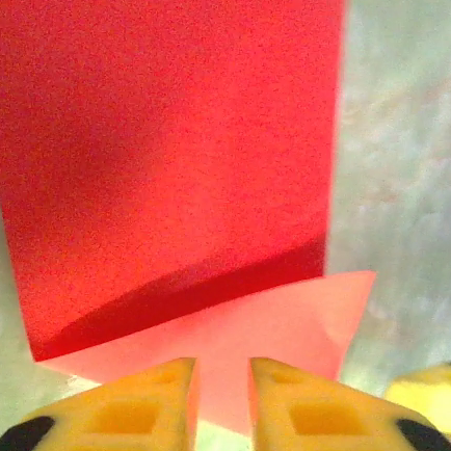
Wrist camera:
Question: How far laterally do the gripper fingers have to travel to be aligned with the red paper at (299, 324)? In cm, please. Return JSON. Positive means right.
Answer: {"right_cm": 2.8}

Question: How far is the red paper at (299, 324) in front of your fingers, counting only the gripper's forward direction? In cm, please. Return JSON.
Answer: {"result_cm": 4.6}

